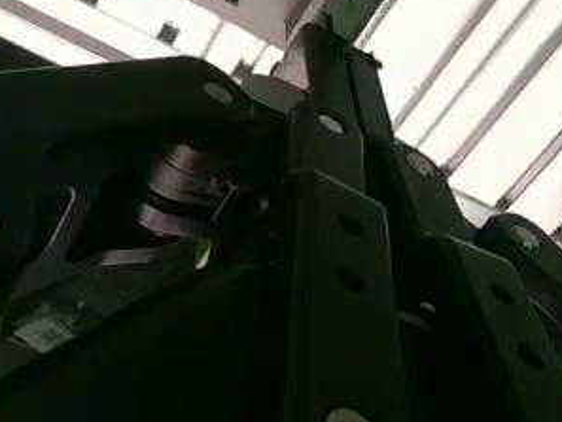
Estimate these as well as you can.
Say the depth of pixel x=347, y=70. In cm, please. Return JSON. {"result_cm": 15.1}
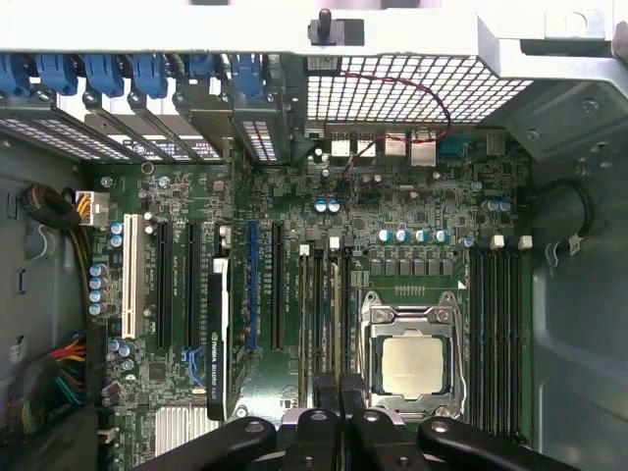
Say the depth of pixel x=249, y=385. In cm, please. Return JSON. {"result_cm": 27.9}
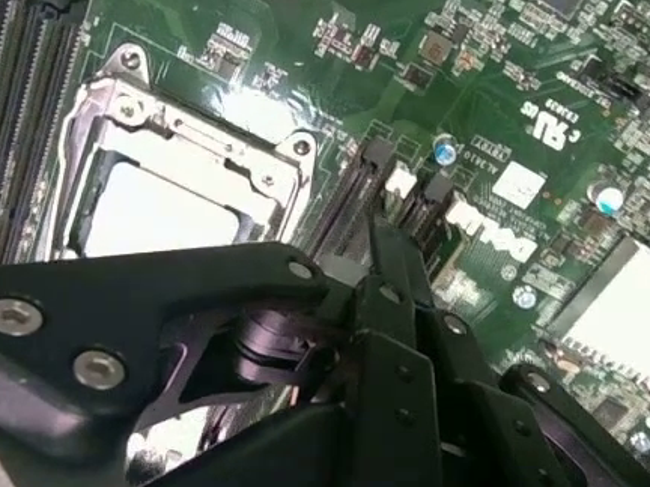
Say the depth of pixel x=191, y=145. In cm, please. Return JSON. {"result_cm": 18.5}
